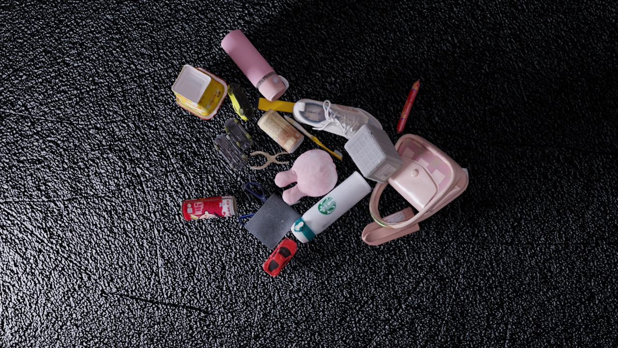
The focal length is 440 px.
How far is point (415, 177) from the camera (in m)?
1.04
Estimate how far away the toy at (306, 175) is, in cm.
114.1
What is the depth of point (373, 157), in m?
1.04
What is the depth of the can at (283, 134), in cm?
114.4
